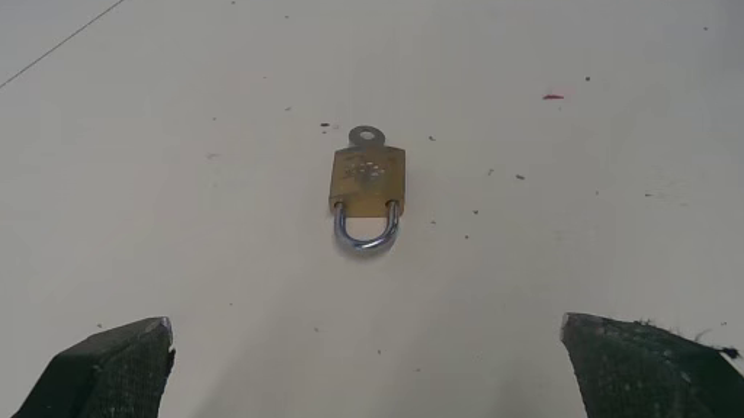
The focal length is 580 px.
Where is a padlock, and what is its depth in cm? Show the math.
Position in the image: (369, 170)
Edges: (330, 185), (404, 193)
Span in pixels = sqrt((404 - 330)^2 + (193 - 185)^2) = 74 px
True span ≈ 2.3 cm
Distance from the camera = focal length * true span / span in pixels = 580 * 2.3 / 74 = 18.0 cm
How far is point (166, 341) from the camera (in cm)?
10.2
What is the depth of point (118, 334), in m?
0.092
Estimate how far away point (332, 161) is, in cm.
19.6
